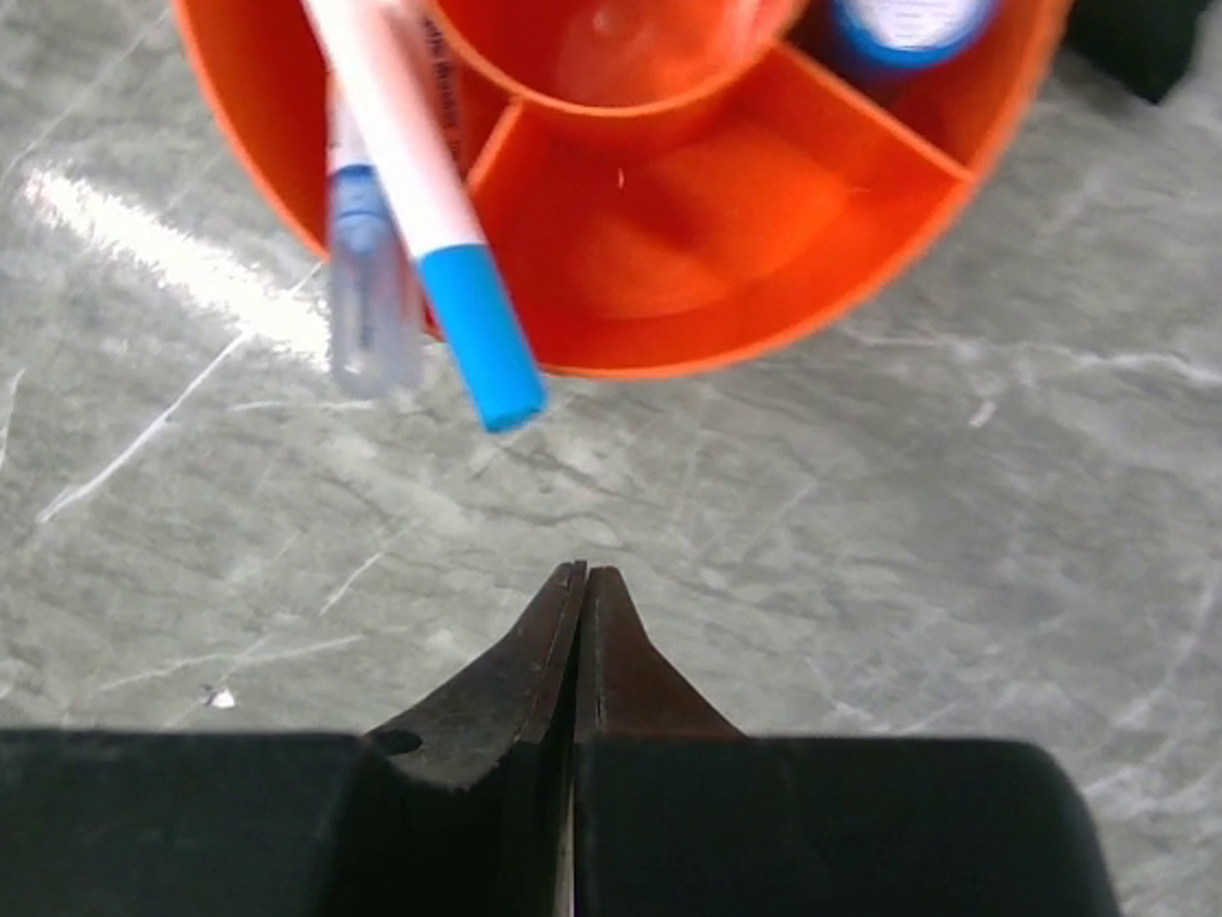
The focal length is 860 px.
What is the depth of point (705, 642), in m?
0.281
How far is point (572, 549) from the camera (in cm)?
27.2
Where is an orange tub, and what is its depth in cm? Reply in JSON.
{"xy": [699, 254], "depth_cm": 22.3}
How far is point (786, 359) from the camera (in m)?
0.253
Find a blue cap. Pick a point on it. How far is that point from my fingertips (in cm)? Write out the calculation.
Where the fingertips would meet: at (585, 584), depth ≈ 14.9 cm
Blue cap: at (461, 280), depth ≈ 14.0 cm
Ahead = object depth − fingertip depth = 14.0 − 14.9 = -0.9 cm
Right of the fingertips ≈ -2.0 cm
Down from the fingertips ≈ -5.1 cm
Straight-line distance = √(ahead² + right² + down²) = √((-0.9)² + (-2.0)² + (-5.1)²) = 5.6 cm
